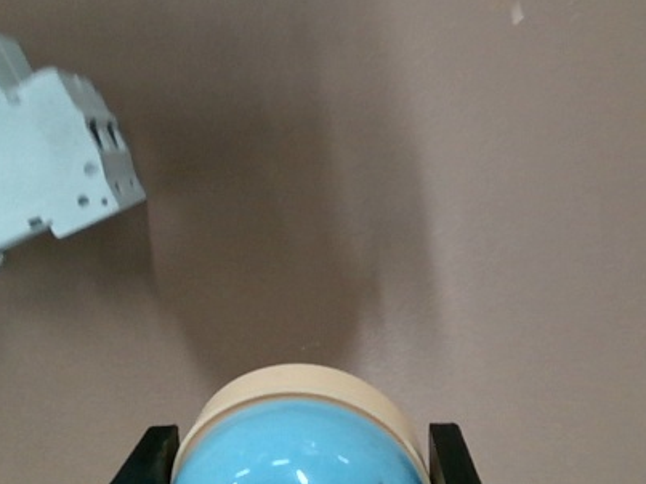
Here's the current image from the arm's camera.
viewer distance to the point at 391,265 (millimeters) = 221
viewer distance to the point at 544,430 (millimeters) = 233
viewer distance to the point at 555,431 (millimeters) = 234
